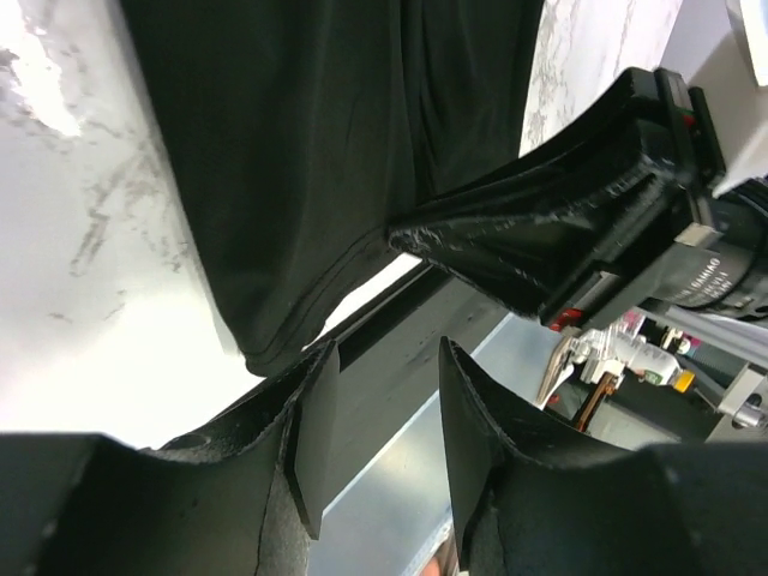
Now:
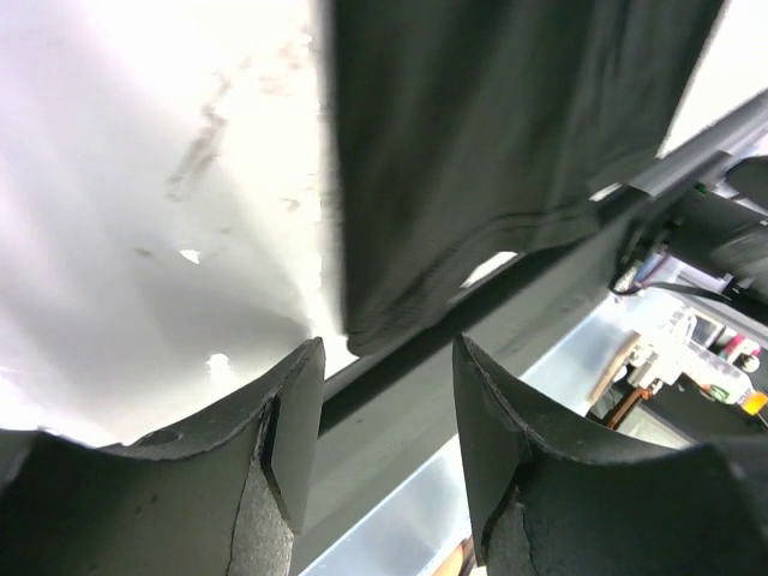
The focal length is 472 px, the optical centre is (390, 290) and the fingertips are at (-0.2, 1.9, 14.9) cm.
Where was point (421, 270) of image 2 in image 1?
[298, 297]
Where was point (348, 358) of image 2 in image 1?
[252, 375]
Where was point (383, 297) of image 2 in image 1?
[273, 321]
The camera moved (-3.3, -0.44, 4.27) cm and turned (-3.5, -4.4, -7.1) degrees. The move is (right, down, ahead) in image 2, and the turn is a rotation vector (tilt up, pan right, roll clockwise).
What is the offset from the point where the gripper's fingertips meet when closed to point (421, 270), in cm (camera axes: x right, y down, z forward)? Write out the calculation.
Same point in image 1: (298, 297)
Lens distortion: small
Corrected for the turn = (298, 297) rotated by (3.5, 4.4, 7.1) degrees = (337, 259)
Shift in x = 337 - 421 = -84 px
Pixels from centre = 337 - 390 = -53 px
Depth = (focal length × move right - pixels from centre × move ahead) / shift = (472 × (-3.3) - (-53) × 4.27) / (-84) = (-1557.6 - (-226.31)) / (-84) = -1331.29 / (-84) = 15.8 cm
Right of the camera = (x - centre x) × depth / focal length = (421 - 390) × 15.8 / 472 = 1.0 cm
Down from the camera = (y - centre y) × depth / focal length = (270 - 290) × 15.8 / 472 = -0.7 cm
Offset = (right, down, depth) - fingertips = (1.0, -0.7, 15.8) - (-0.2, 1.9, 14.9) = (1.2, -2.6, 0.9) cm
Between the fingers? no
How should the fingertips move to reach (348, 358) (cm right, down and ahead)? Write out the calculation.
Same point in image 1: (252, 375)
Lens distortion: small
Corrected for the turn = (252, 375) rotated by (3.5, 4.4, 7.1) degrees = (284, 329)
Shift in x = 284 - 348 = -64 px
Pixels from centre = 284 - 390 = -106 px
Depth = (focal length × move right - pixels from centre × move ahead) / shift = (472 × (-3.3) - (-106) × 4.27) / (-64) = (-1557.6 - (-452.62)) / (-64) = -1104.98 / (-64) = 17.3 cm
Right of the camera = (x - centre x) × depth / focal length = (348 - 390) × 17.3 / 472 = -1.5 cm
Down from the camera = (y - centre y) × depth / focal length = (358 - 290) × 17.3 / 472 = 2.5 cm
Offset = (right, down, depth) - fingertips = (-1.5, 2.5, 17.3) - (-0.2, 1.9, 14.9) = (-1.3, 0.6, 2.4) cm
Between the fingers? no
